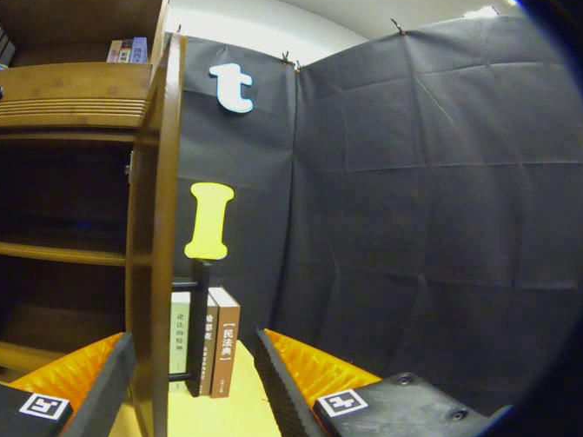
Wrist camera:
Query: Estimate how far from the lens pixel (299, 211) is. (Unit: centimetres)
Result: Its depth is about 116.4 cm.
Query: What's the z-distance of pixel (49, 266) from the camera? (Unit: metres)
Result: Looks like 0.535 m.
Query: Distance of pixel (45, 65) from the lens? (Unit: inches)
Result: That's 10.8 in.
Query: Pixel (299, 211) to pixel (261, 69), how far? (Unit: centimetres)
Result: I'd say 77.5 cm.
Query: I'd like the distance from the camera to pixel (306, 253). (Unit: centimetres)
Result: Around 111.2 cm.
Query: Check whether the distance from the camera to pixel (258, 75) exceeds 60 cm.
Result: yes
